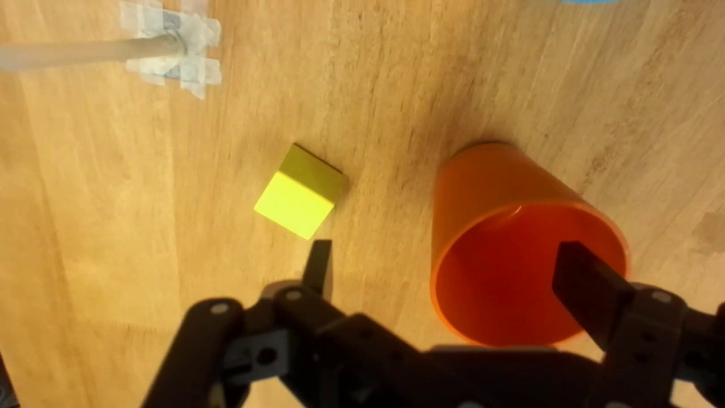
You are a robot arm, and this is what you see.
Q: I'm trying to figure out if the small yellow cube located at (300, 193) or point (62, 60) is closer to the camera. Which?
a. point (62, 60)
b. the small yellow cube located at (300, 193)
A: a. point (62, 60)
Q: What's the depth of the orange-red cup located at (481, 181) in this frame?
a. 44 mm
b. 175 mm
c. 87 mm
A: b. 175 mm
Q: Is point (104, 199) more distant from the camera than 600 mm?
a. No
b. Yes
A: a. No
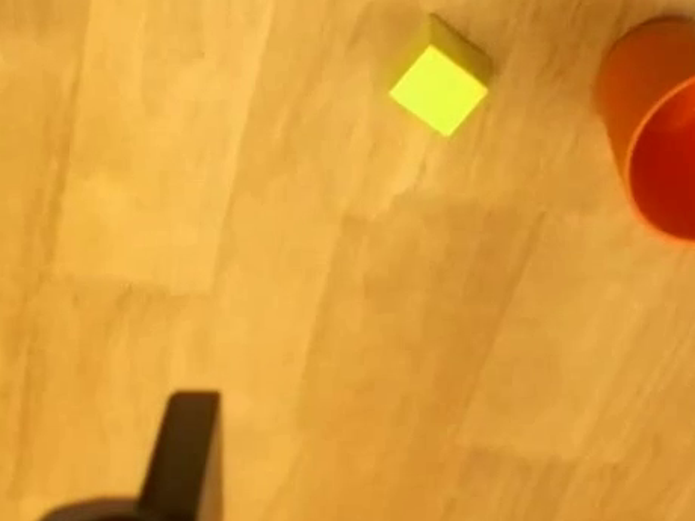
Q: I'm trying to figure out if point (647, 434) or the small yellow cube located at (441, 82) is closer to the camera. Which?
a. point (647, 434)
b. the small yellow cube located at (441, 82)
A: b. the small yellow cube located at (441, 82)
Q: What's the depth of point (157, 263) in this frame?
a. 1107 mm
b. 546 mm
c. 269 mm
d. 133 mm
A: b. 546 mm
Q: Is point (340, 144) more distant from the camera than 1000 mm?
a. Yes
b. No
A: b. No
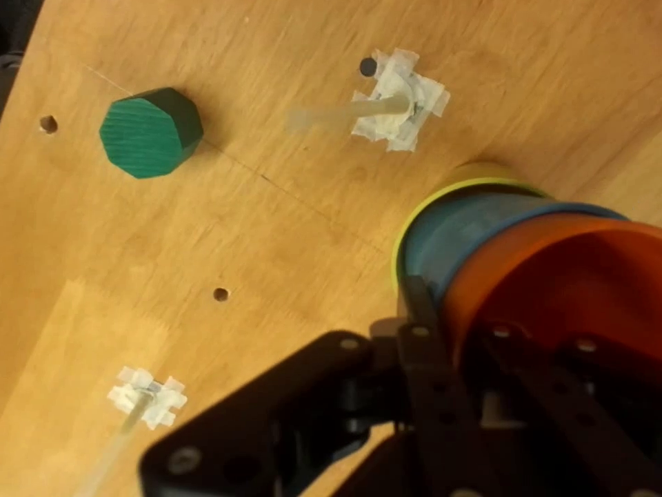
Q: I'm trying to figure out if the blue cup located at (462, 217) or point (273, 141) is closer to the camera. Which?
a. point (273, 141)
b. the blue cup located at (462, 217)
A: b. the blue cup located at (462, 217)
Q: What's the depth of the dark green block located at (145, 134) in this frame?
a. 450 mm
b. 237 mm
c. 854 mm
A: b. 237 mm
Q: Is the orange-red cup located at (617, 290) more distant from the camera than 100 mm?
a. Yes
b. No
A: a. Yes
